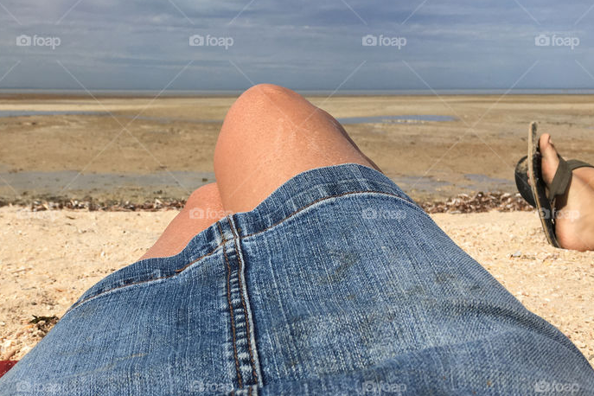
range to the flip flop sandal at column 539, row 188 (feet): 6
